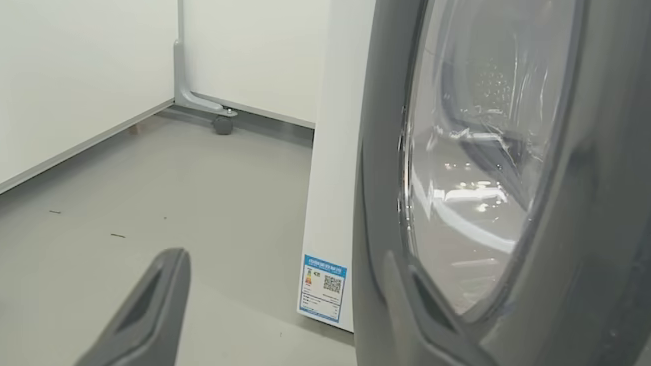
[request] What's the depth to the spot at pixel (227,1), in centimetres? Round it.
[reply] 122 cm, roughly.
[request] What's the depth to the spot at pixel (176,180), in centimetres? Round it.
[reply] 111 cm, roughly.
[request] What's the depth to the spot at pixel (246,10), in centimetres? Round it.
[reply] 122 cm, roughly.
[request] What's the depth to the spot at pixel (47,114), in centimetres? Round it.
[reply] 95 cm, roughly.
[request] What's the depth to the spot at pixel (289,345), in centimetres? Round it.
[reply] 70 cm, roughly.
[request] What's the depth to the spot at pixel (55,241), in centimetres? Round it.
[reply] 85 cm, roughly.
